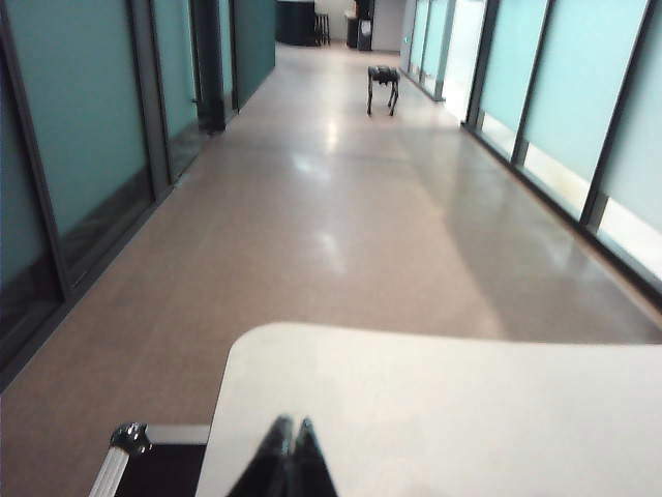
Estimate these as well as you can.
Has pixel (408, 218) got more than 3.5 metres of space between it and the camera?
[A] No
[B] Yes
[A]

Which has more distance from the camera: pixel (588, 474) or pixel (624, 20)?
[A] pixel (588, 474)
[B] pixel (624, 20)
[B]

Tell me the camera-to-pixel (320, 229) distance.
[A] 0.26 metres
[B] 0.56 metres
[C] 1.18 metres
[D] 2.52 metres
[D]

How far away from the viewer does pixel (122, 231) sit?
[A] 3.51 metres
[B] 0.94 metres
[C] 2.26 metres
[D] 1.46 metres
[C]

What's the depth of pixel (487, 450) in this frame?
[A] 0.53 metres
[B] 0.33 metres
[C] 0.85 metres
[B]

